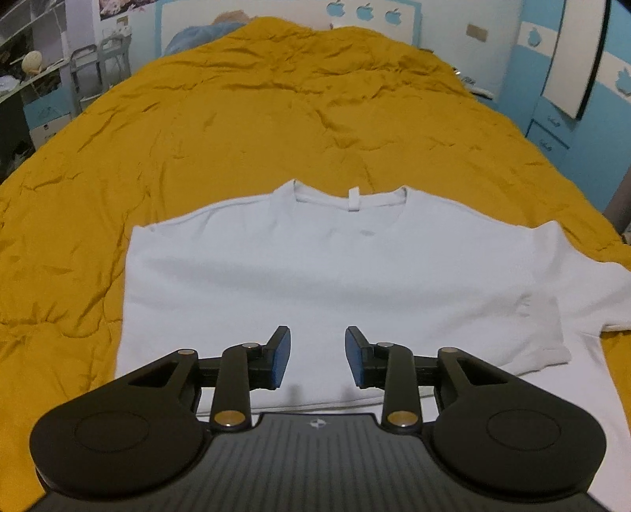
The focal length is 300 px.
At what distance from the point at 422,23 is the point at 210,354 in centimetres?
195.3

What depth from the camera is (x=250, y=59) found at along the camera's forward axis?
3.018ft

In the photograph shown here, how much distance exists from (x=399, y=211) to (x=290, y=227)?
145 millimetres

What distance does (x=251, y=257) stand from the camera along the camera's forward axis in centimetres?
29.6

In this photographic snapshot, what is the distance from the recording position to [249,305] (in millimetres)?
256

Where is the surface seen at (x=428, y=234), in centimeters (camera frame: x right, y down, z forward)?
(13.7, -3.5, 33.8)

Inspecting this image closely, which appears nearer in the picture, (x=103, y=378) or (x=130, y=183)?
(x=103, y=378)

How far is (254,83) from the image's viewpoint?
2.517 feet

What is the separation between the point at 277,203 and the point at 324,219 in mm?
62

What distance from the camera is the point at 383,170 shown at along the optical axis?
43.1cm

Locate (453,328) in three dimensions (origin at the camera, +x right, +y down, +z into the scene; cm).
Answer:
(12.9, 6.2, 24.9)

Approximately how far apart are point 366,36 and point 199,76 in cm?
78.1

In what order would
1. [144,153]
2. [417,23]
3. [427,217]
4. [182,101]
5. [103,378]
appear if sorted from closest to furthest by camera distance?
[103,378]
[427,217]
[144,153]
[182,101]
[417,23]

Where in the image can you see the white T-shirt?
(315, 267)

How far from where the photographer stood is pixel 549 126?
3.913 feet

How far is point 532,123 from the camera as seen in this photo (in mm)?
1327

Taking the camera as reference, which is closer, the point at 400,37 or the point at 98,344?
the point at 98,344

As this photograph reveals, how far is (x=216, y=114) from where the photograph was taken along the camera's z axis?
588 millimetres
